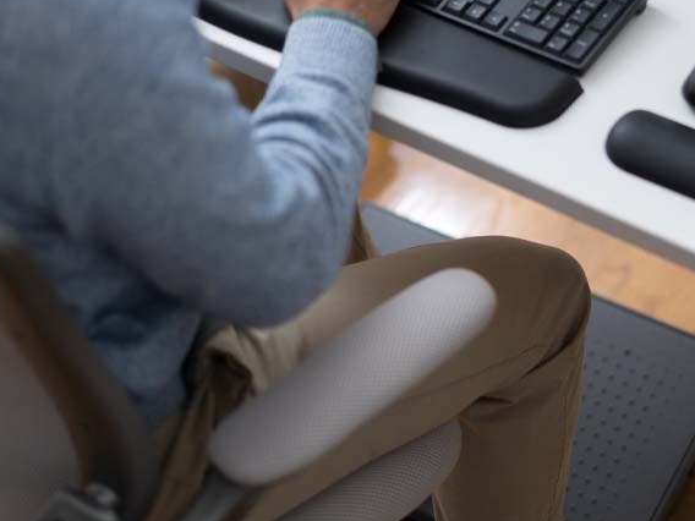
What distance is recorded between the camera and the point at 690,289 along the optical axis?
191 cm

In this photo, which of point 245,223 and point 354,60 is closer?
point 245,223

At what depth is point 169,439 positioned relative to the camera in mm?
1008

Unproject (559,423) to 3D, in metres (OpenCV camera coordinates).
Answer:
(0.17, 0.13, 1.25)

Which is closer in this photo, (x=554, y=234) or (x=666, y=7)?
(x=666, y=7)

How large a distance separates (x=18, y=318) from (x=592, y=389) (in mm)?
1063

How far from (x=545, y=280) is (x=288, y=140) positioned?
0.27 m

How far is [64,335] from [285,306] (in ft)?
0.48

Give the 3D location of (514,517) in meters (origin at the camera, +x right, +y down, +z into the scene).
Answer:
(0.14, 0.22, 1.29)

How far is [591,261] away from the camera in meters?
1.94

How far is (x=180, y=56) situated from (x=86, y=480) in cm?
28

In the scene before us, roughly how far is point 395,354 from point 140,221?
210 mm

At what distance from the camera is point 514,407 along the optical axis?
3.94 ft

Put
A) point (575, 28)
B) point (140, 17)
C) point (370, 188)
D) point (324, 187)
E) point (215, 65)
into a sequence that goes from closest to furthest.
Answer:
1. point (140, 17)
2. point (324, 187)
3. point (575, 28)
4. point (215, 65)
5. point (370, 188)

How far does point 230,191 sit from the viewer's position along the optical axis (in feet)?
2.76

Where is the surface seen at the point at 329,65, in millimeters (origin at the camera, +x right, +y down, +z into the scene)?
(-12, -132, 1036)

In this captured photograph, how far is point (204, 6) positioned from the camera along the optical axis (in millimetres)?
1180

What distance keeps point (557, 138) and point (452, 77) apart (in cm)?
9

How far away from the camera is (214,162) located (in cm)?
83

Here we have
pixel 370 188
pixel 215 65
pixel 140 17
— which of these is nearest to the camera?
pixel 140 17

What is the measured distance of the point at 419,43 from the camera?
1.12 metres

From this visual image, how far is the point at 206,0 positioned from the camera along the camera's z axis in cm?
118
